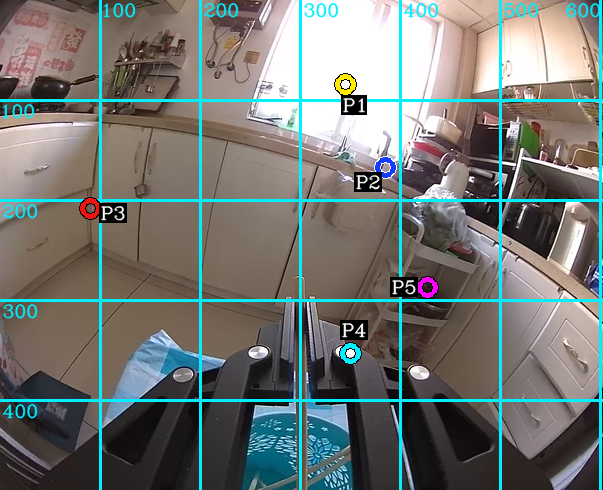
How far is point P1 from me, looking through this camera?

Around 1.275 metres.

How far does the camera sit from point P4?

Around 0.078 metres.

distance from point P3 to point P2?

Around 1.765 metres.

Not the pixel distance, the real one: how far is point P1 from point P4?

Around 1.616 metres.

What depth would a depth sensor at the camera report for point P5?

Around 0.935 metres.

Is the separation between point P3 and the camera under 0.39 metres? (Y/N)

N.

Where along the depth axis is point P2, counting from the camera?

Around 1.441 metres.

